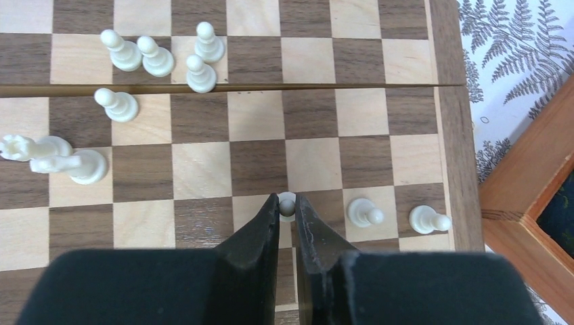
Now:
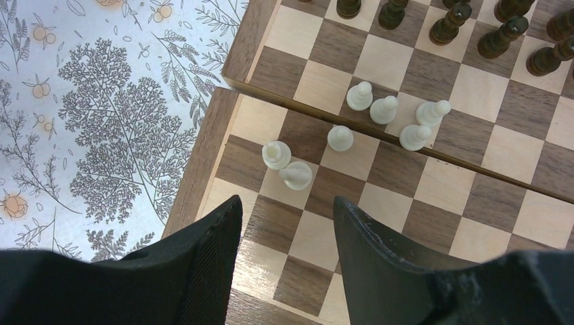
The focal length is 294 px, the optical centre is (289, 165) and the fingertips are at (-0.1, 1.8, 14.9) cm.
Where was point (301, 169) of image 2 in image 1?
[86, 157]
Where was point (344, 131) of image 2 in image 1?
[108, 94]
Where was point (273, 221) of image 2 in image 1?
[81, 231]
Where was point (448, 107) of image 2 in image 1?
[207, 30]
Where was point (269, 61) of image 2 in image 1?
[1, 50]
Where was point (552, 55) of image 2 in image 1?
out of view
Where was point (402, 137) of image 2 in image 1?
[188, 80]
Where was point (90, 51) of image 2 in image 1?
out of view
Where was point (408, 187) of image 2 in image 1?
[219, 131]
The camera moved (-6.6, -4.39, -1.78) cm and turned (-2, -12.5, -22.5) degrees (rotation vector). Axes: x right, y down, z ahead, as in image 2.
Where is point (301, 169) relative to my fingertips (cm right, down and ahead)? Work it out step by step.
In image 1: (86, 157)
Lens distortion: small
Corrected for the turn = (86, 157) rotated by (2, 12.5, 22.5) degrees = (185, 91)
Disparity in x = 185 - 301 = -116 px
Pixels from centre = 185 - 289 = -104 px
Depth = (focal length * move right - pixels from centre * move ahead) / disparity = (294 * (-6.6) - (-104) * (-1.78)) / (-116) = (-1940.4 - 185.12) / (-116) = -2125.52 / (-116) = 18.3 cm
Right of the camera = (x - centre x) * depth / focal length = (301 - 289) * 18.3 / 294 = 0.7 cm
Down from the camera = (y - centre y) * depth / focal length = (169 - 165) * 18.3 / 294 = 0.2 cm
Offset = (right, down, depth) - fingertips = (0.7, 0.2, 18.3) - (-0.1, 1.8, 14.9) = (0.8, -1.6, 3.4) cm
If I closed now, would that point be between the fingertips? no
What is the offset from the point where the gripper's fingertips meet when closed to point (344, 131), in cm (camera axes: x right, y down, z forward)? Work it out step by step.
In image 1: (108, 94)
Lens distortion: small
Corrected for the turn = (108, 94) rotated by (2, 12.5, 22.5) degrees = (222, 43)
Disparity in x = 222 - 344 = -122 px
Pixels from centre = 222 - 289 = -67 px
Depth = (focal length * move right - pixels from centre * move ahead) / disparity = (294 * (-6.6) - (-67) * (-1.78)) / (-122) = (-1940.4 - 119.26) / (-122) = -2059.66 / (-122) = 16.9 cm
Right of the camera = (x - centre x) * depth / focal length = (344 - 289) * 16.9 / 294 = 3.2 cm
Down from the camera = (y - centre y) * depth / focal length = (131 - 165) * 16.9 / 294 = -2.0 cm
Offset = (right, down, depth) - fingertips = (3.2, -2.0, 16.9) - (-0.1, 1.8, 14.9) = (3.3, -3.8, 2.0) cm
If I closed now, would that point be between the fingertips? no
